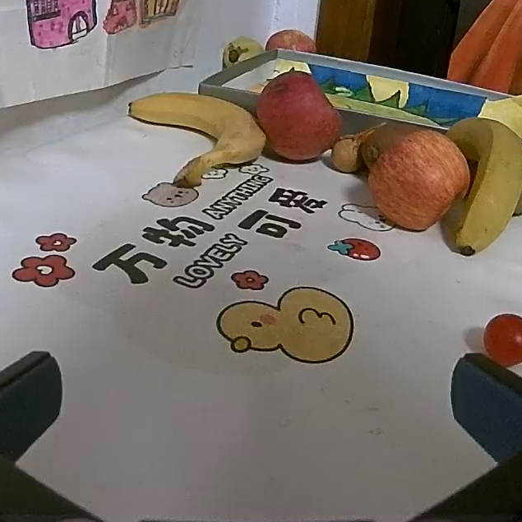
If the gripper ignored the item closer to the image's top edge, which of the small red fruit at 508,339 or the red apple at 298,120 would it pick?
the small red fruit
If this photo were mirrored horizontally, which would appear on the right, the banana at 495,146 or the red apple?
the red apple
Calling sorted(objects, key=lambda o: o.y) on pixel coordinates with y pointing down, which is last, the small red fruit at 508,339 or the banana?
the small red fruit
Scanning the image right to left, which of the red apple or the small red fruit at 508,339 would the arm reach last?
the red apple
